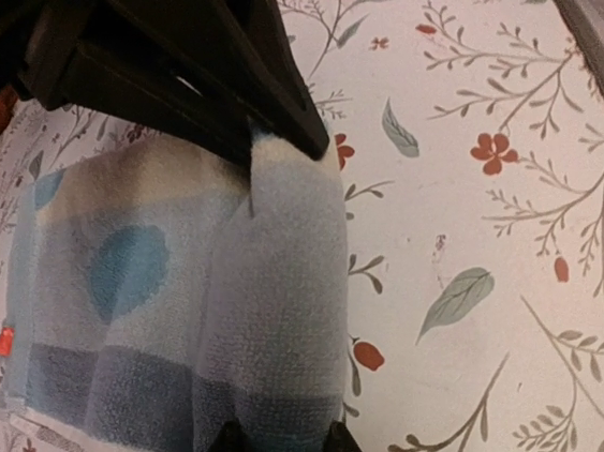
sideways move to the checked towel seen at 159,311: Left: 45 millimetres
the small red tag seen at 3,343 offset from gripper (L/R): Left: 165 millimetres
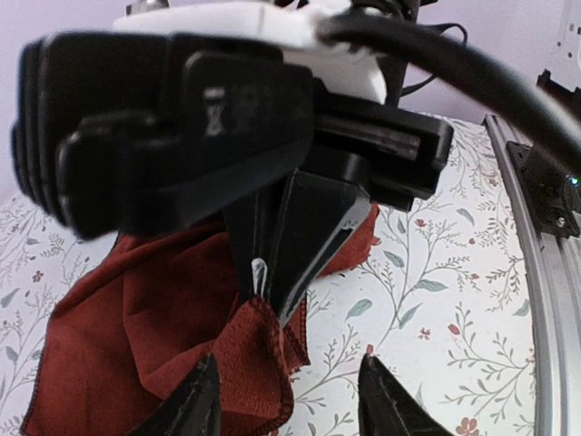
sideways move to the metal rail seen at 545,273: Right: 251 millimetres
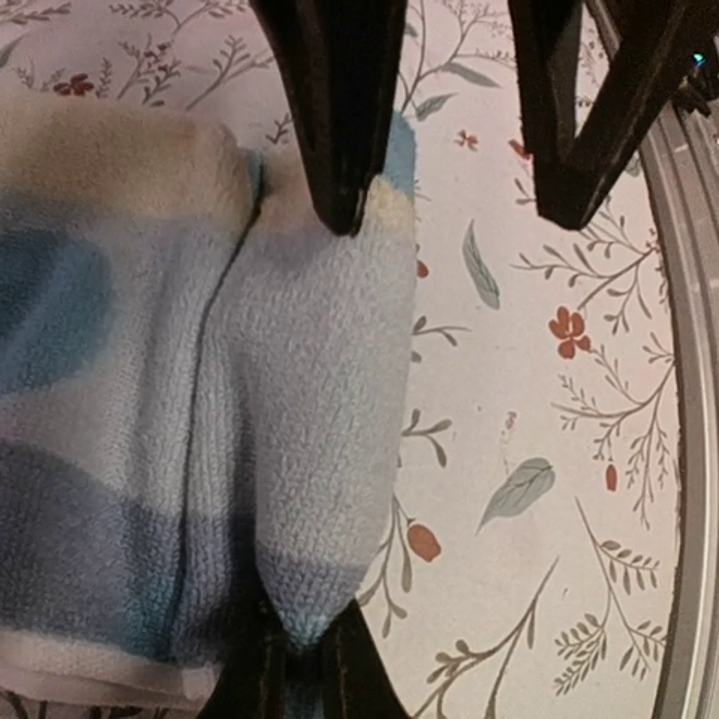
sideways move to the checked towel seen at 98,390: Left: 42 millimetres
